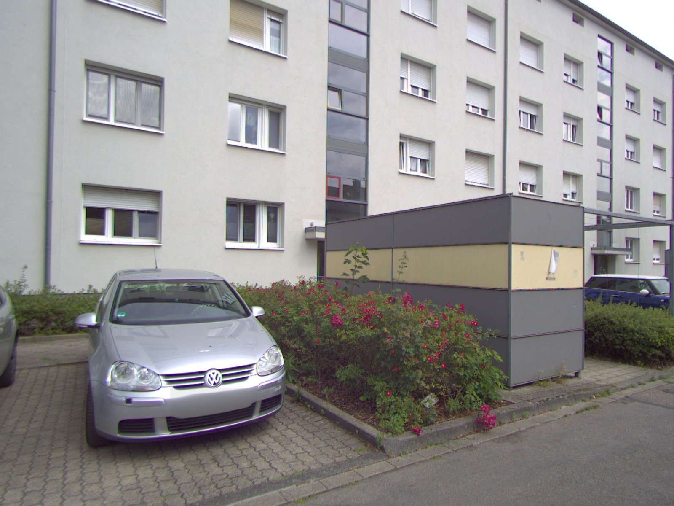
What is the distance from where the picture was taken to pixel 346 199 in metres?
13.6

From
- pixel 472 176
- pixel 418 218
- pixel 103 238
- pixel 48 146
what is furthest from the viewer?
pixel 472 176

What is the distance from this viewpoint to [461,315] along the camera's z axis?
4.78 meters

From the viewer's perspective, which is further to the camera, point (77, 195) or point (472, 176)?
point (472, 176)

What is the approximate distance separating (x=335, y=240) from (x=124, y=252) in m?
5.54

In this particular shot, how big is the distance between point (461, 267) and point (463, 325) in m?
0.72

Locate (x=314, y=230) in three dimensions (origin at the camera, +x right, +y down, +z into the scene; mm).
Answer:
(-667, -648, 12211)

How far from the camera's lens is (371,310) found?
425 cm

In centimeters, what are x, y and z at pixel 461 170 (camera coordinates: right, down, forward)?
(508, -320, 1679)

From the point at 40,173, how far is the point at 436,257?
29.3 feet

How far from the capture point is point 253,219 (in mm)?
12278

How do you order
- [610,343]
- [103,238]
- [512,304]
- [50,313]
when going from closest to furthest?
[512,304], [610,343], [50,313], [103,238]

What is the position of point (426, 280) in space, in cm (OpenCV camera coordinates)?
(132, 38, 605)

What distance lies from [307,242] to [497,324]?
8456mm

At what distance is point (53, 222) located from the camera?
9.52 metres

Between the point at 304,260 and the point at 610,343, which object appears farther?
the point at 304,260

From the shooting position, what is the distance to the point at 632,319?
664cm

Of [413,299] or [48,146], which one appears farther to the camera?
[48,146]

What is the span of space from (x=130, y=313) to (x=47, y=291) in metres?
4.25

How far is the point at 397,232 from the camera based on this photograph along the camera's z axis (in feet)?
22.0

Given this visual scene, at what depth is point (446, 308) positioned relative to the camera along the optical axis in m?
4.79

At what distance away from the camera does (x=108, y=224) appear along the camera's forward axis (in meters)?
10.4

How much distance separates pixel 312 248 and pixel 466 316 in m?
8.50
